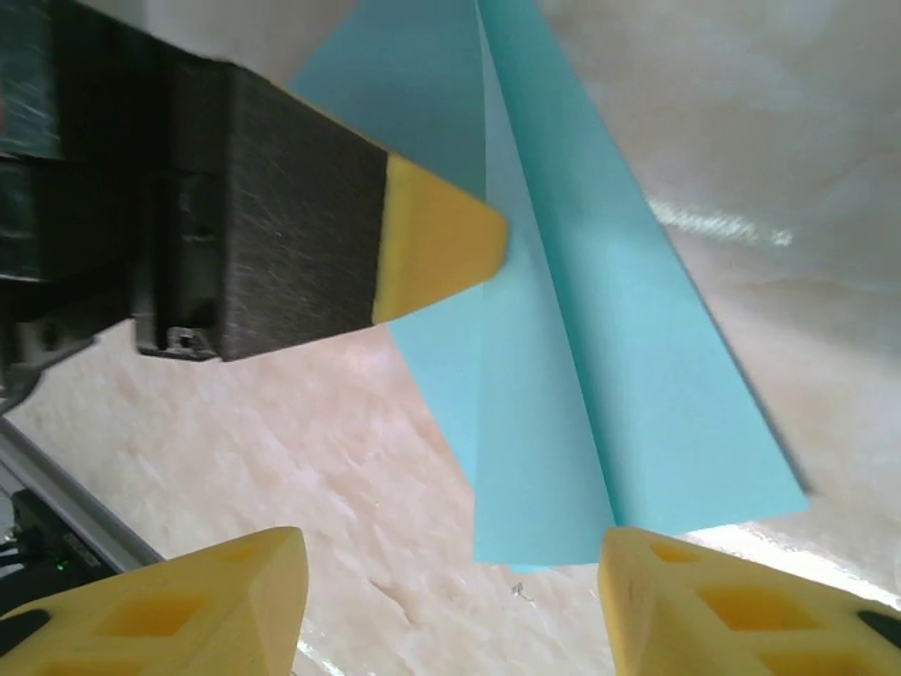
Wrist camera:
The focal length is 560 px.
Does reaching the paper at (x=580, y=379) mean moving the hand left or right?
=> right
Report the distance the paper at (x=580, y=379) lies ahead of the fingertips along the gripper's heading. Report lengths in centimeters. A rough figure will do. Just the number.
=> 7
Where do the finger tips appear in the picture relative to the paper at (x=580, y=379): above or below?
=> below
